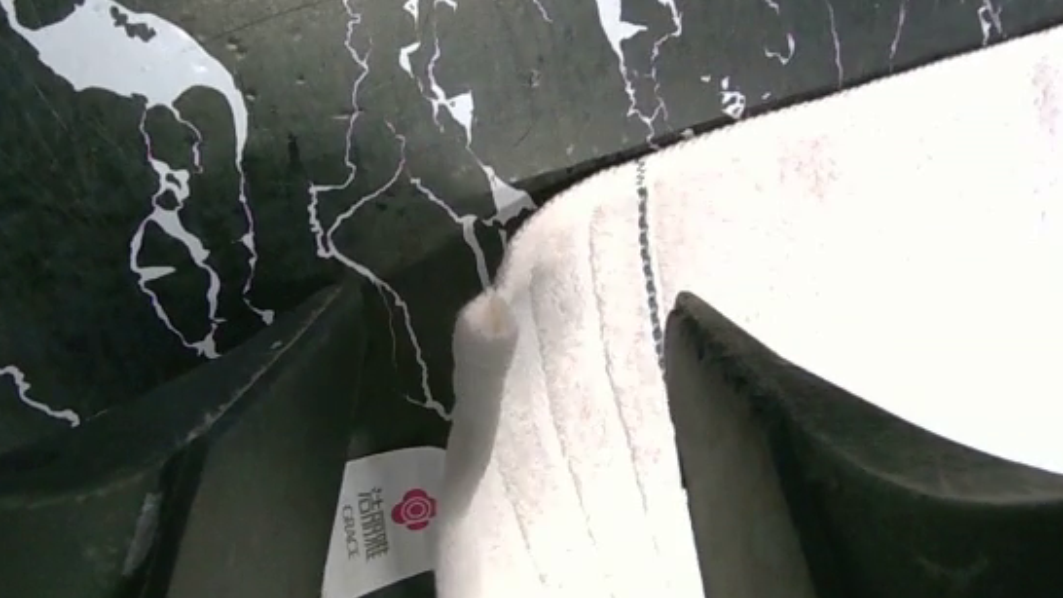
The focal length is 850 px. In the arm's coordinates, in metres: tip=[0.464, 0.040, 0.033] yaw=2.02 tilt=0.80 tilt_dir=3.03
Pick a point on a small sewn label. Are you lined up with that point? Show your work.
Small sewn label: pixel (388, 482)
Where the gripper would land if it went straight down: (476, 291)
Error right in the image ≈ -0.018 m
Error up in the image ≈ -0.036 m
Image right, in the arm's axes = (cos(yaw), sin(yaw)) = (cos(2.02), sin(2.02)) = (-0.434, 0.901)
Image up, in the arm's axes = (-sin(yaw), cos(yaw)) = (-0.901, -0.434)
Move = error right * image right + error up * image up = -0.018 * (-0.434, 0.901) + (-0.036) * (-0.901, -0.434) = (0.040, -0.001) m
Goal = tip + move = (0.464, 0.040) + (0.040, -0.001) = (0.504, 0.039) m
Length of the move = sqrt(0.040^2 + (-0.001)^2) = 0.040 m
Lined up (within 0.02 m)? 0.040 >= 0.02, so no
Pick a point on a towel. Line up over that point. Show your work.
Towel: pixel (1030, 236)
Where the gripper would land if it went straight down: (476, 291)
Error right in the image ≈ 0.173 m
Error up in the image ≈ -0.010 m (measured in the arm's xy plane; from this camera angle, the point appears above the landing spot)
Image right, in the arm's axes = (cos(yaw), sin(yaw)) = (cos(2.02), sin(2.02)) = (-0.434, 0.901)
Image up, in the arm's axes = (-sin(yaw), cos(yaw)) = (-0.901, -0.434)
Move = error right * image right + error up * image up = 0.173 * (-0.434, 0.901) + (-0.010) * (-0.901, -0.434) = (-0.066, 0.160) m
Goal = tip + move = (0.464, 0.040) + (-0.066, 0.160) = (0.398, 0.200) m
Length of the move = sqrt((-0.066)^2 + 0.160^2) = 0.173 m
Lined up to begin with (within 0.02 m)? 0.173 >= 0.02, so no
